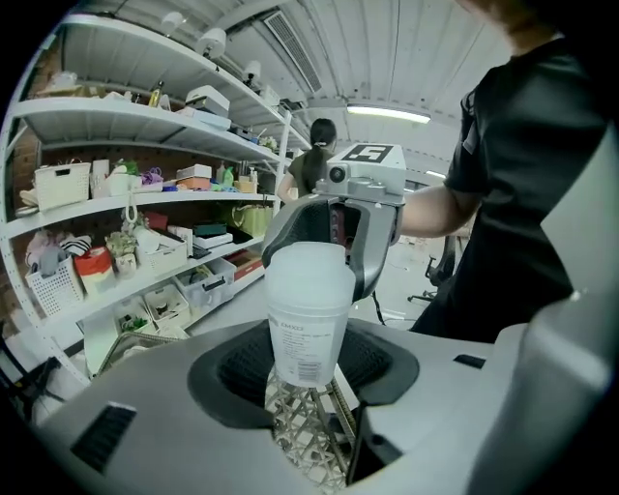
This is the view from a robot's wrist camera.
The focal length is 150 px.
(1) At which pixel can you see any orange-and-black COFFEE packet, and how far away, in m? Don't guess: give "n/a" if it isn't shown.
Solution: n/a
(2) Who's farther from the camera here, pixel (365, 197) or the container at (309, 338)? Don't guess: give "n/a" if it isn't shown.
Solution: pixel (365, 197)
